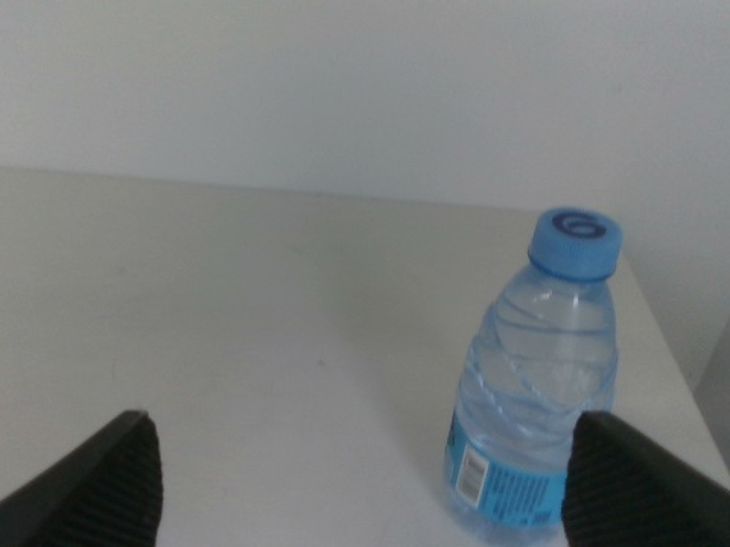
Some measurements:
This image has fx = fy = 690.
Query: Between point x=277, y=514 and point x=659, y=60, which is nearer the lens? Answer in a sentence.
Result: Point x=659, y=60 and point x=277, y=514 differ in depth, and the closer of them is point x=277, y=514.
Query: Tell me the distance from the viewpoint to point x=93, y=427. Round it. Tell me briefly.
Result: Point x=93, y=427 appears at a camera distance of 37 cm.
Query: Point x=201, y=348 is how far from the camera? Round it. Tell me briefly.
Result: The scene depth at point x=201, y=348 is 43 cm.
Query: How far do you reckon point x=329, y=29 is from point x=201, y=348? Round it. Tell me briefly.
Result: distance from point x=329, y=29 to point x=201, y=348 is roughly 27 cm
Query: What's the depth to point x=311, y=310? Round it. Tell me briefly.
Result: The depth of point x=311, y=310 is 47 cm.
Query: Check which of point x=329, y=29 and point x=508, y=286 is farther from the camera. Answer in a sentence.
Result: Depth comparison of point x=329, y=29 and point x=508, y=286: the farther is point x=329, y=29.
